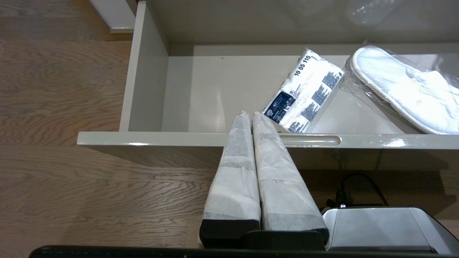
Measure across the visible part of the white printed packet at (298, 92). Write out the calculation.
Physical span ≈ 9.2 cm
Edges: (284, 82), (320, 107)
Apparent span = √((320 - 284)² + (107 - 82)²) = 44 px
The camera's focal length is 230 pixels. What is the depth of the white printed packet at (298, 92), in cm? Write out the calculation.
Distance = focal length × physical span / apparent span = 230 × 9.2 / 44 = 48.1 cm
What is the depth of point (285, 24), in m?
0.50
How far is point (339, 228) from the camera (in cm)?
56.6
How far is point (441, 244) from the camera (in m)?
0.55
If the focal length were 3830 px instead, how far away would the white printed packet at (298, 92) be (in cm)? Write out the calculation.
Distance = focal length × physical span / apparent span = 3830 × 9.2 / 44 = 800.8 cm
